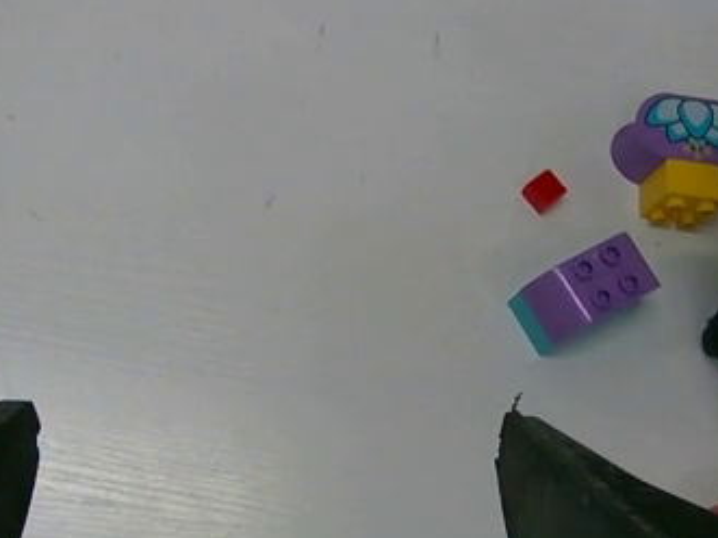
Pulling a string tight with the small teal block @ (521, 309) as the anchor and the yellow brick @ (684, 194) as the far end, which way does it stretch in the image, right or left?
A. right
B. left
A.
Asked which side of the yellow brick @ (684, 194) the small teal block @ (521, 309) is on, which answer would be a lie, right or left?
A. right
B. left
A.
